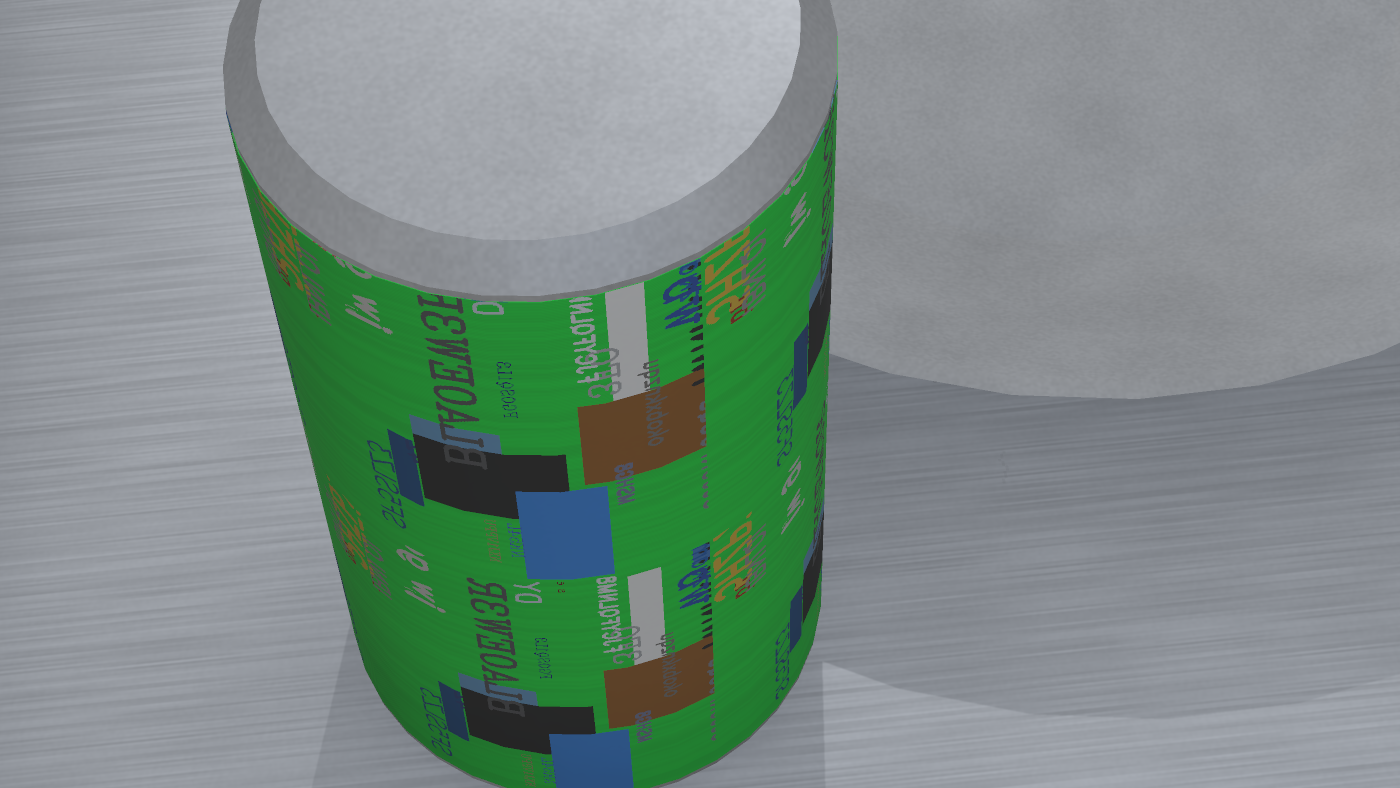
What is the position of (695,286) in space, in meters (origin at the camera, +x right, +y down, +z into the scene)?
(0.000, -0.011, 0.287)

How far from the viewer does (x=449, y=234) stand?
0.279 metres

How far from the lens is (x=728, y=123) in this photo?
28.7 centimetres

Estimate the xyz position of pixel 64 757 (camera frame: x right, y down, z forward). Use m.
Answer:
(-0.088, 0.050, 0.383)

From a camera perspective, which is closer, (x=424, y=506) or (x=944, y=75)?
(x=424, y=506)

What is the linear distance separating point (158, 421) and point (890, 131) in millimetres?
122

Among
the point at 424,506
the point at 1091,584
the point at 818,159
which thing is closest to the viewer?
the point at 818,159

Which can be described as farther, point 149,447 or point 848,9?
point 848,9

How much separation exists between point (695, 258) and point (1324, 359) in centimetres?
13.7

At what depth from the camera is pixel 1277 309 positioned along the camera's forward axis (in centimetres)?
40.2

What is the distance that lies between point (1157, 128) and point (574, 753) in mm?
146

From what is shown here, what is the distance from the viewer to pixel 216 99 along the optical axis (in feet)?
1.477

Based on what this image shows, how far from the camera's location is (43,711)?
0.387 meters

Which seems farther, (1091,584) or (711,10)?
(1091,584)

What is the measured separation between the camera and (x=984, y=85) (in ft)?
1.454

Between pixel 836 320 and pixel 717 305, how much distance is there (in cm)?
10.6

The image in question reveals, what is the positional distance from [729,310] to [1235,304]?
134 mm

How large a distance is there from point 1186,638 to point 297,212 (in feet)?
0.528

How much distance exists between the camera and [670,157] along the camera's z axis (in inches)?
11.19

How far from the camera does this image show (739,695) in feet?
1.200

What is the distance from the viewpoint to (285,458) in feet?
1.347

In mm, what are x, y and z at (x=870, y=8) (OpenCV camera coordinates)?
(28, -63, 453)

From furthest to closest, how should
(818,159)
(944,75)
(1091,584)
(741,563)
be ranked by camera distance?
(944,75) > (1091,584) > (741,563) > (818,159)
